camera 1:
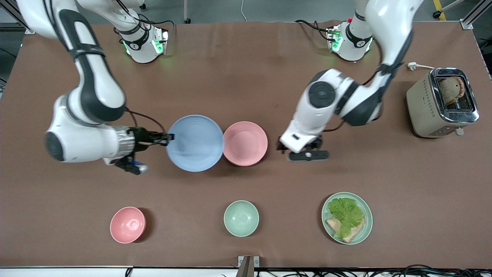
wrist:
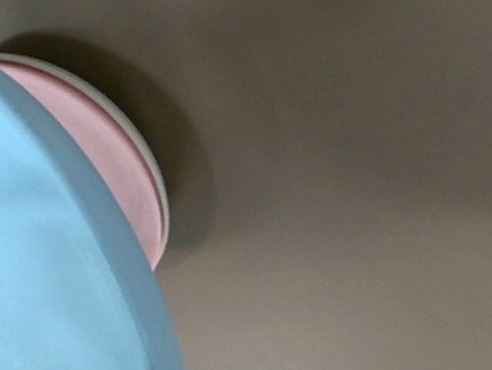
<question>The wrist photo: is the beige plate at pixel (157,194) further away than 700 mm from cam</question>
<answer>no</answer>
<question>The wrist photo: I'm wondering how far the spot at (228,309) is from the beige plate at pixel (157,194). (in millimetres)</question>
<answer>136 mm</answer>
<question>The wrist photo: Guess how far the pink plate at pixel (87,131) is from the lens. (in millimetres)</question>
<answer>365 mm</answer>
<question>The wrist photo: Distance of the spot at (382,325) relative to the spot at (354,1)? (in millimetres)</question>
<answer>232 mm</answer>
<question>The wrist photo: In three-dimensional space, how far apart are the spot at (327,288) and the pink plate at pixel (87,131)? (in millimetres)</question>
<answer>197 mm</answer>
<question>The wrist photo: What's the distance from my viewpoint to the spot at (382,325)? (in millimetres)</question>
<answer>433 mm</answer>
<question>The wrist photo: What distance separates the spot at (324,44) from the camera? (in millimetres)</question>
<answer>329 mm</answer>
